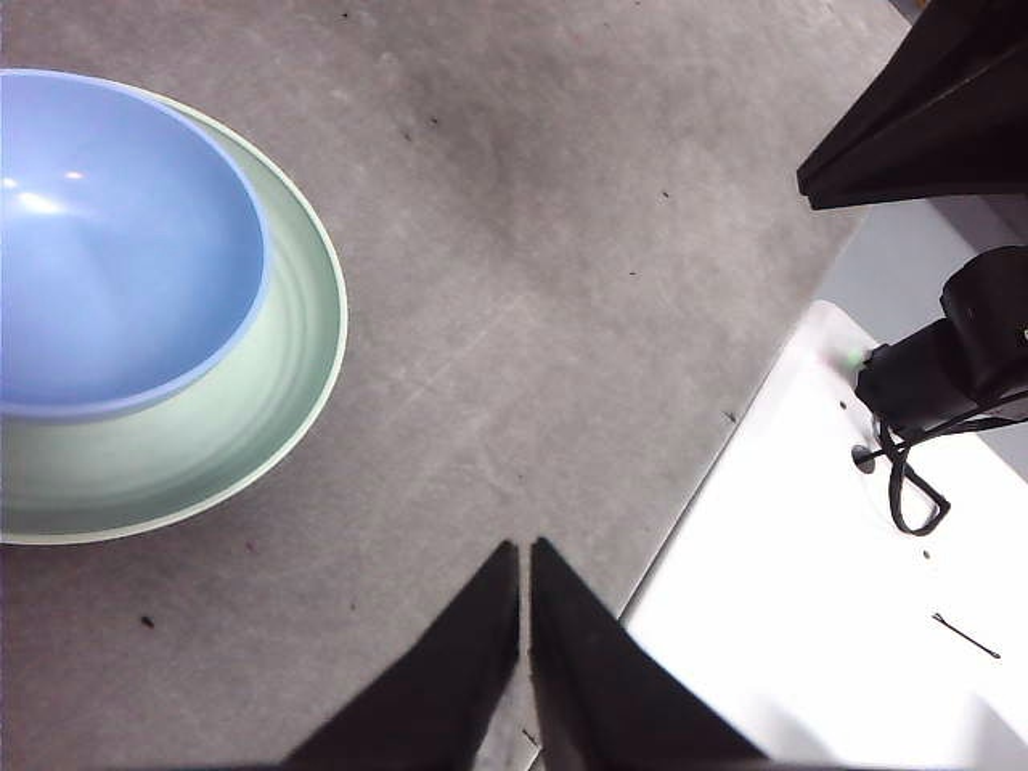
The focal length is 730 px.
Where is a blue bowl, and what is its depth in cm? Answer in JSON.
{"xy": [137, 248], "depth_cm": 28.1}
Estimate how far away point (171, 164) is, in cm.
27.5
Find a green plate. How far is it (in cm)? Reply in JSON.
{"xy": [137, 473], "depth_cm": 26.4}
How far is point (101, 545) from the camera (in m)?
0.270
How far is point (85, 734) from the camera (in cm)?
24.4
